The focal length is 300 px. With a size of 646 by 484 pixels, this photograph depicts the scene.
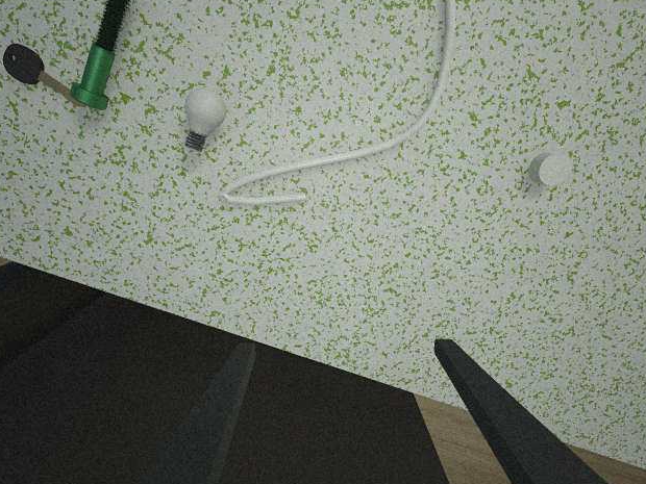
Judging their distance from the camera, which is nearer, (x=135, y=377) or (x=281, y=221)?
(x=281, y=221)

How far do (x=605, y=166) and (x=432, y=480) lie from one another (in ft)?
2.006

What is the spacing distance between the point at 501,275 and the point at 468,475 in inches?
75.95

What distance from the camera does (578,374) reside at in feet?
0.925

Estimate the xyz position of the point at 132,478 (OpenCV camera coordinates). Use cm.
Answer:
(-24.4, 30.2, 38.8)

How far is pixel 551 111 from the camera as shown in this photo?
20.8 cm

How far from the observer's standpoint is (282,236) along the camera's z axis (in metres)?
0.230

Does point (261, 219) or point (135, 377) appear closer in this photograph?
point (261, 219)

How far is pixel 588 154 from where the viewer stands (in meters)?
0.218

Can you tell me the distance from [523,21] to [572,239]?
16.2 centimetres

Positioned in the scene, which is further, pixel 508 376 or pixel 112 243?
pixel 508 376

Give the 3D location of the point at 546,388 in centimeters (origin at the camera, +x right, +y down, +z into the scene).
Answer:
(21.0, 13.8, 28.6)

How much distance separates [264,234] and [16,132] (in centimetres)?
17.5

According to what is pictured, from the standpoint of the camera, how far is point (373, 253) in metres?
0.237

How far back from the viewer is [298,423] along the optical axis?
22.18 inches

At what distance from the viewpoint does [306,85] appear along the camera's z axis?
198 millimetres

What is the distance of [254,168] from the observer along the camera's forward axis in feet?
0.700

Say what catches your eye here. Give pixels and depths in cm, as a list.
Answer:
- key [32, 70]: 18.7 cm
- bulb [202, 116]: 18.1 cm
- cap [549, 168]: 20.9 cm
- bolt [102, 53]: 17.6 cm
